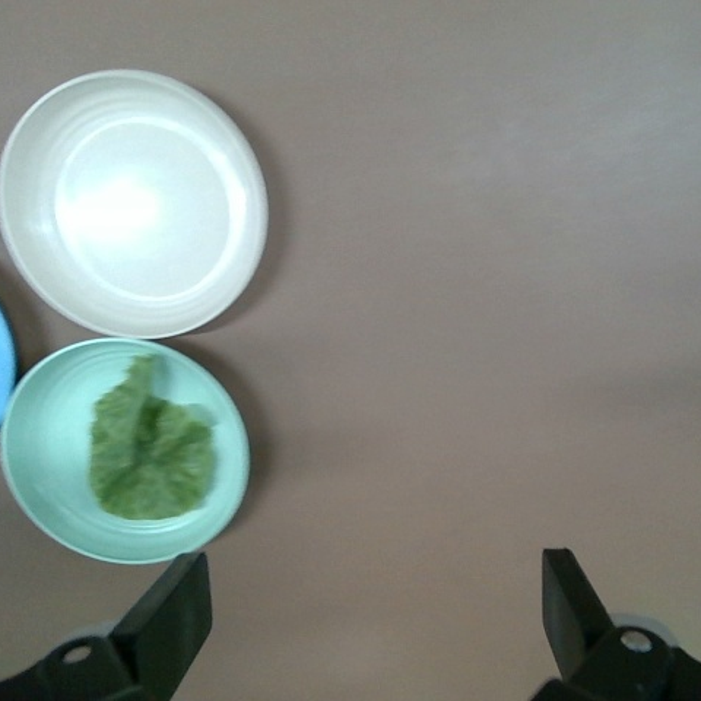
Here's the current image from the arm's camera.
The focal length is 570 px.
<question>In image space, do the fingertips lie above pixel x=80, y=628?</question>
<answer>Yes.</answer>
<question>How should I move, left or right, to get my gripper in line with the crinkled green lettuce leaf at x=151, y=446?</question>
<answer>Left for the crinkled green lettuce leaf at x=151, y=446.</answer>
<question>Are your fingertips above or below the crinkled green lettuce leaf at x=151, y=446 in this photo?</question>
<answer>In the photo, the fingertips are below the crinkled green lettuce leaf at x=151, y=446.</answer>
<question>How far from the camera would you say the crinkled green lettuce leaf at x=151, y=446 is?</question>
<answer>Looks like 470 millimetres.</answer>
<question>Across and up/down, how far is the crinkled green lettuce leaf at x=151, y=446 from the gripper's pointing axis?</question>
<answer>Move the gripper 207 millimetres to the left and 54 millimetres down.</answer>
